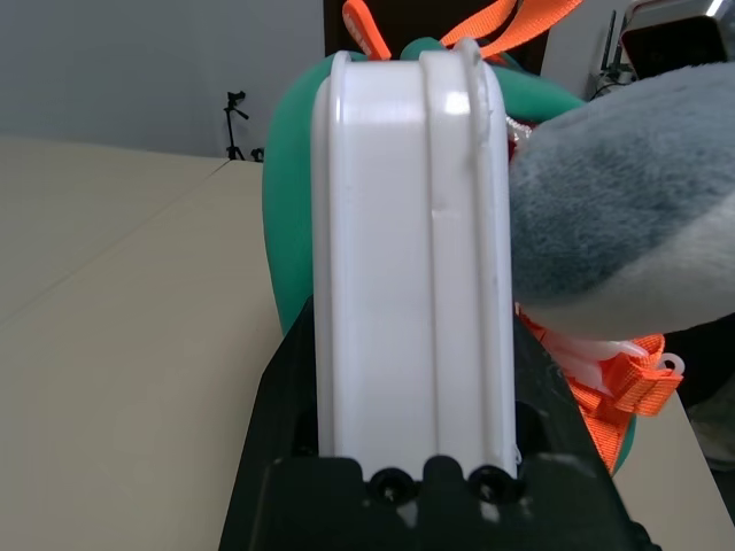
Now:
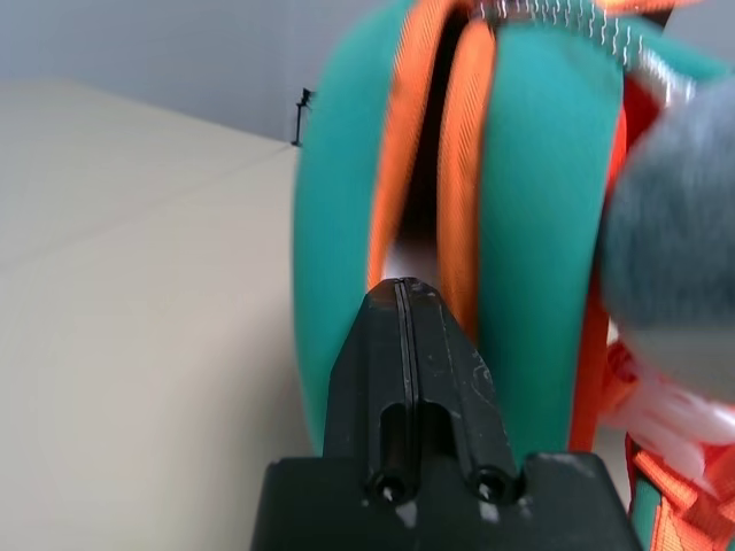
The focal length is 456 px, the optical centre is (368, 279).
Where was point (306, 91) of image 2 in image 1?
[231, 94]
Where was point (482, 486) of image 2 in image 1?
on the gripper
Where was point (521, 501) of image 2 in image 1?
on the gripper
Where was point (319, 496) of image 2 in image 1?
on the gripper
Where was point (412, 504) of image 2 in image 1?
on the gripper
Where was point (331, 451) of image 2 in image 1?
on the gripper
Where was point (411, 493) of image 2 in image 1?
on the gripper
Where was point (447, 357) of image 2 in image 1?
on the gripper
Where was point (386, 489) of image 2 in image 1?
on the gripper
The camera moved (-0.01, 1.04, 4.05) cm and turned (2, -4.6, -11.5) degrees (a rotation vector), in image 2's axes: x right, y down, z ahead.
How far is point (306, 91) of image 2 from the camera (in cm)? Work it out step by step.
Same point in image 1: (231, 94)
Lens distortion: small
With the camera's turn undone = (231, 94) rotated by (-2, 4.6, 11.5) degrees = (308, 96)
Parallax in y = 96 - 91 = 5 px, too small to triangulate
Depth by eye ≈ 235.2 cm
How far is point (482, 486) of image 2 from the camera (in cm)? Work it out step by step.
Same point in image 1: it moves with the camera, so can't triangulate
Depth by eye ≈ 6.3 cm
